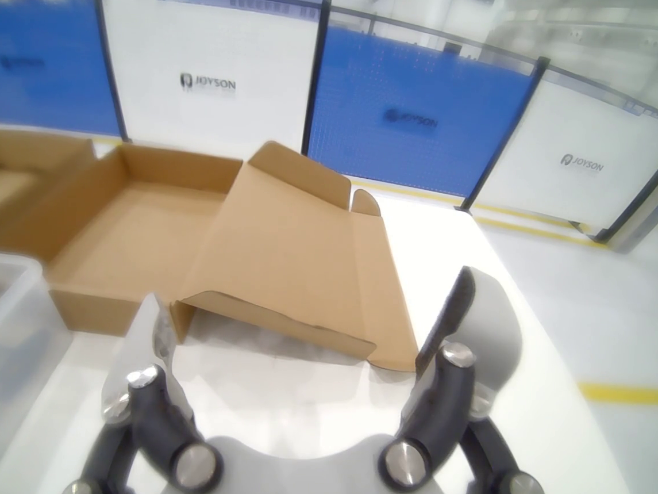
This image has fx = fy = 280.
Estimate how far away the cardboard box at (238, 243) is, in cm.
36.5
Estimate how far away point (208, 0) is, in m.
1.643
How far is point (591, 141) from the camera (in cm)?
206.9
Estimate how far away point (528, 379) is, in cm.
32.5
